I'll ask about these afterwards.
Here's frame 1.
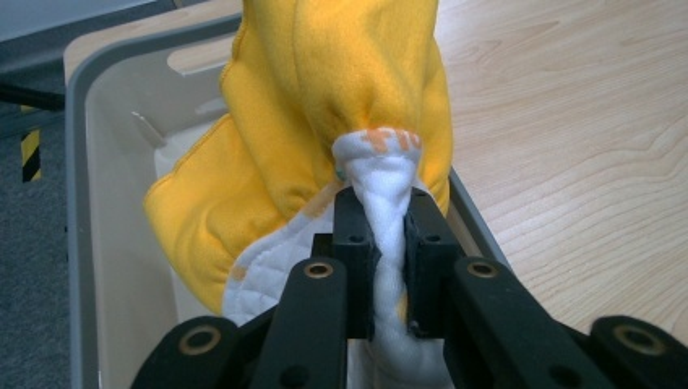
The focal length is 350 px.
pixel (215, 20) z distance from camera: 246 millimeters.
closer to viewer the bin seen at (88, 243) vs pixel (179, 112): The bin seen at (88, 243).
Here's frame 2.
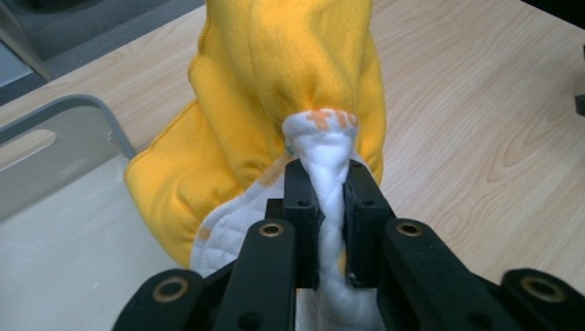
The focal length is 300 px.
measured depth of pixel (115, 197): 313 millimeters.
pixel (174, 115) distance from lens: 366 millimeters.
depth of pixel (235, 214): 126 millimeters.
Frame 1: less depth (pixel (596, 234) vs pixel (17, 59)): Pixel (596, 234).
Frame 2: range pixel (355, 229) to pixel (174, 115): 339 millimeters.
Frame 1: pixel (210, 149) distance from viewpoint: 173 millimeters.
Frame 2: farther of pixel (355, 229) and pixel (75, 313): Pixel (75, 313).
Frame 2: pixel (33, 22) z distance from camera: 1441 millimeters.
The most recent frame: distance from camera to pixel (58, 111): 269 millimeters.
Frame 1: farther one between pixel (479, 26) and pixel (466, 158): Pixel (479, 26).
